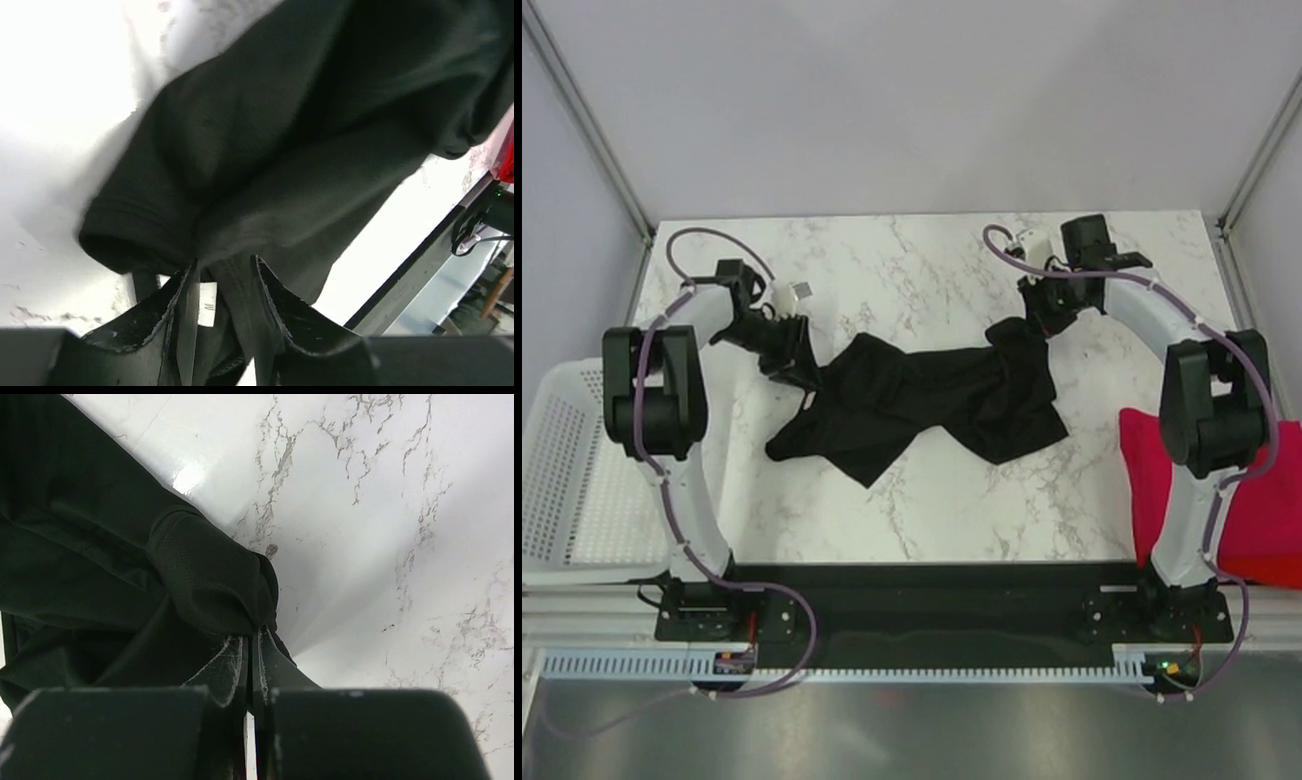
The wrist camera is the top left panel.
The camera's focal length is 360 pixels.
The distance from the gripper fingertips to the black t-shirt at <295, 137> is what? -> 5.9 centimeters
